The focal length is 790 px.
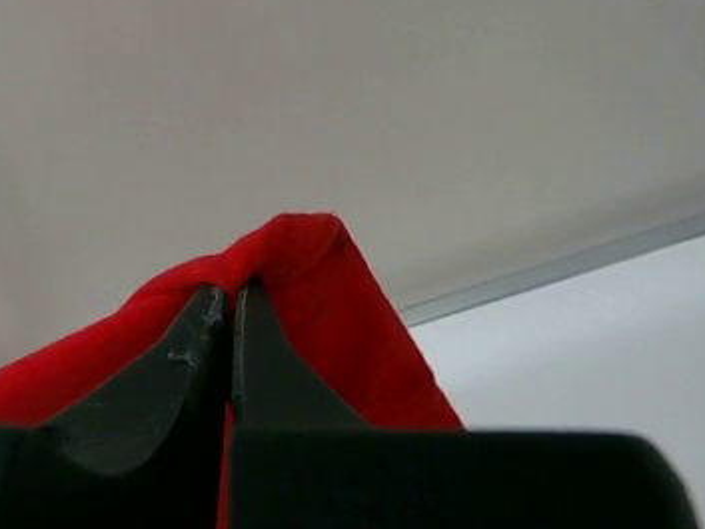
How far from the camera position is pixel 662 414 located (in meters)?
0.682

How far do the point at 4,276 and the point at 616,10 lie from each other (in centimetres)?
62.4

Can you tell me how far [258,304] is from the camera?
0.418 feet

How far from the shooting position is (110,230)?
2.449ft

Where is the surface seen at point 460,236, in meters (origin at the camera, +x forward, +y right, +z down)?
(0.796, 0.105, -0.030)

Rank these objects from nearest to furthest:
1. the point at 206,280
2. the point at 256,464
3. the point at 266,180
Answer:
the point at 256,464, the point at 206,280, the point at 266,180

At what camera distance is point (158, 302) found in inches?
5.92

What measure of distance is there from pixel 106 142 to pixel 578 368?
18.36 inches

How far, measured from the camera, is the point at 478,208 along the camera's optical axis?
2.526ft

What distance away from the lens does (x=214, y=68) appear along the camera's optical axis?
24.64 inches

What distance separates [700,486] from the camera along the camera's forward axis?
63.5 centimetres

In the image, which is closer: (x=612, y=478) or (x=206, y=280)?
(x=612, y=478)

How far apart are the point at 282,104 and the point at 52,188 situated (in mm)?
232

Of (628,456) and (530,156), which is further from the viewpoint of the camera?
(530,156)

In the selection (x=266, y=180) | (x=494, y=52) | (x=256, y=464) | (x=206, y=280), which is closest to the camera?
(x=256, y=464)

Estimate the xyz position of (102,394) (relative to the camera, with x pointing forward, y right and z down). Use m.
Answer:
(0.089, -0.029, 0.015)

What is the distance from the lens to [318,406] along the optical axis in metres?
0.087

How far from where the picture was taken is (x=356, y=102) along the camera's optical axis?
66.5 cm

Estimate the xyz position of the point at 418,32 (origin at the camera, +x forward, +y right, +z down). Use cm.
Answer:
(62.1, 5.2, -18.5)

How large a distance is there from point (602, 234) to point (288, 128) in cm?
34.5

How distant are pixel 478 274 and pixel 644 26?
0.301 meters

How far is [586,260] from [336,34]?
1.179 ft

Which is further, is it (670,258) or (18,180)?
(670,258)
